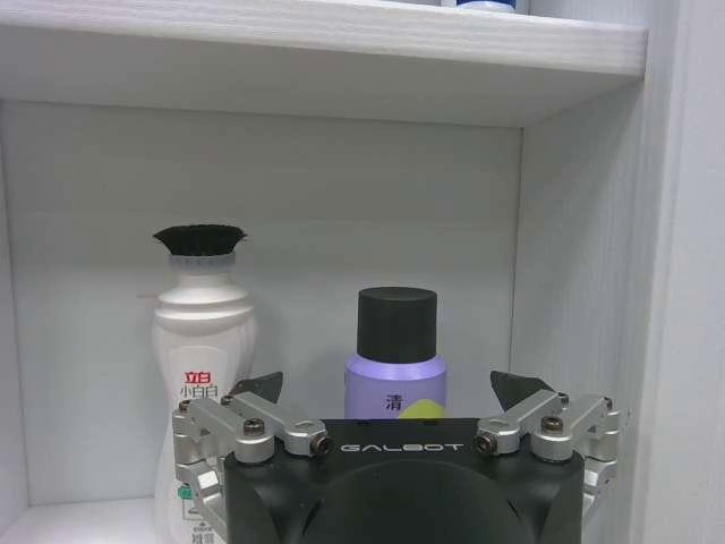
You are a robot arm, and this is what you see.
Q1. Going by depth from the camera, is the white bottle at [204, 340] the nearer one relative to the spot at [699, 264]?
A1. no

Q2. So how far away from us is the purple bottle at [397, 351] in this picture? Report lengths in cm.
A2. Maybe 17.6 cm.

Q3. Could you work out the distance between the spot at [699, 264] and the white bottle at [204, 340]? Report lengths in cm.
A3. Approximately 18.7 cm.

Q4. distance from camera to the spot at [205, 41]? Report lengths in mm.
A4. 139 mm or so.

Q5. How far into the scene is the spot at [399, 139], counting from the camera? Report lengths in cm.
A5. About 24.7 cm.

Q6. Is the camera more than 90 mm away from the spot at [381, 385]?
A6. yes

